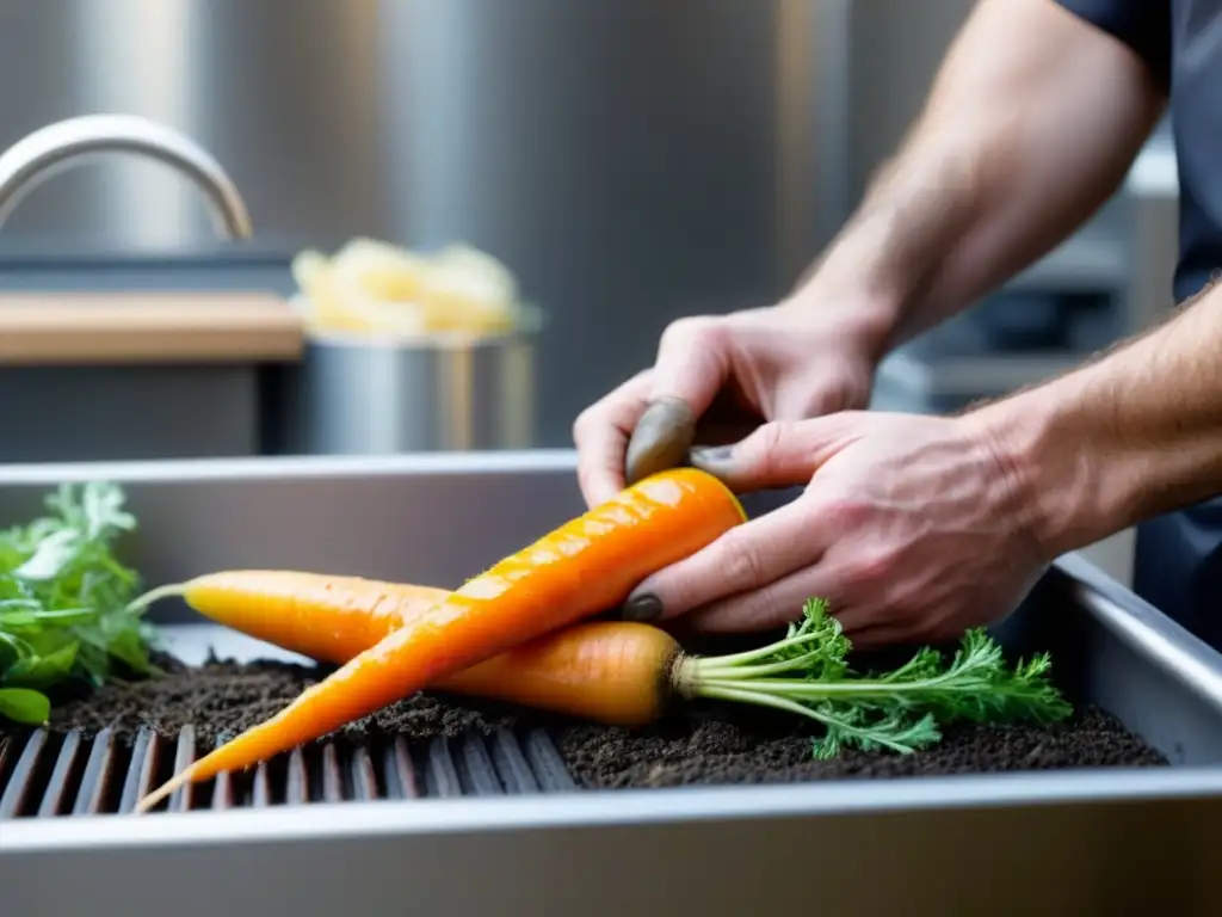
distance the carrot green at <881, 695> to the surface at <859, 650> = 6.9 cm
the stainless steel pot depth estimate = 180.4 cm
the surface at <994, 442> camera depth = 91.7 cm
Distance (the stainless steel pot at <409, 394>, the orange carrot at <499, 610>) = 91.5 cm
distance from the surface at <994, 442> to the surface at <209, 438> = 94.5 cm
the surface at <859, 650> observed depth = 93.0 cm
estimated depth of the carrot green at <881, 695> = 86.1 cm
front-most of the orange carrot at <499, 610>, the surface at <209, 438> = the orange carrot at <499, 610>
